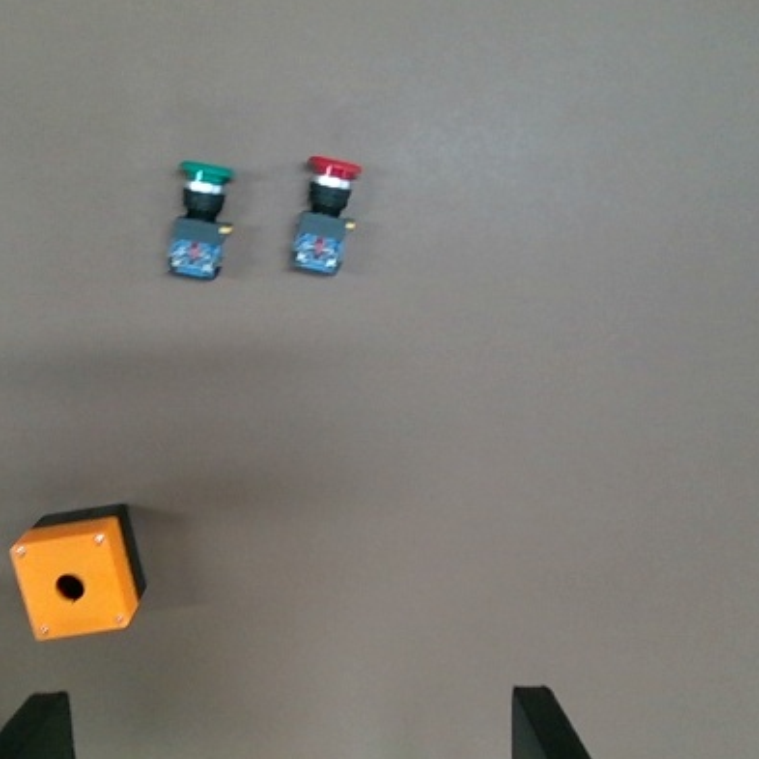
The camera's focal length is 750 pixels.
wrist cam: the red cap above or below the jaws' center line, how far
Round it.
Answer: 20 cm up
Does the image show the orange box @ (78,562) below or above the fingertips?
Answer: above
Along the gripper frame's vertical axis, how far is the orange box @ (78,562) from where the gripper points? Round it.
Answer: 8 cm down
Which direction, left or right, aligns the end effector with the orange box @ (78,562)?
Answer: left
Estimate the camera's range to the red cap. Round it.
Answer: about 52 cm
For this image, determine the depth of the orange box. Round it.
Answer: about 55 cm
